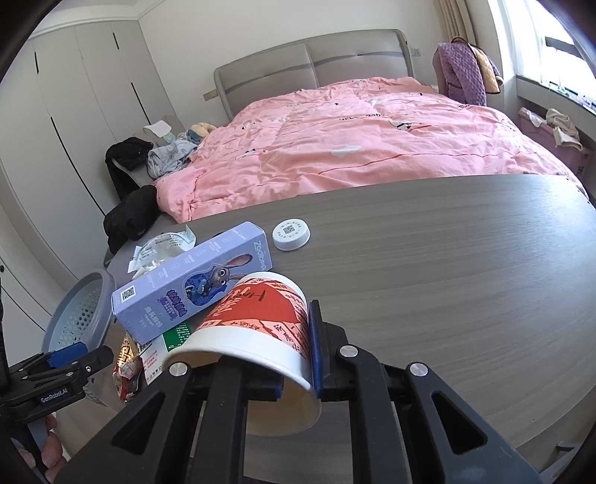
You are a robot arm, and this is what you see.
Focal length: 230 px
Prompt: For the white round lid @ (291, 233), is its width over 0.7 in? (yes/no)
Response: yes

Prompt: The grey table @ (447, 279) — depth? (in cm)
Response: 16.0 cm

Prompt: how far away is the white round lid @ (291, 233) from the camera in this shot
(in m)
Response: 0.236 m

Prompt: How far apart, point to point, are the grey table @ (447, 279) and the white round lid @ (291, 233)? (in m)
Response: 0.157 m

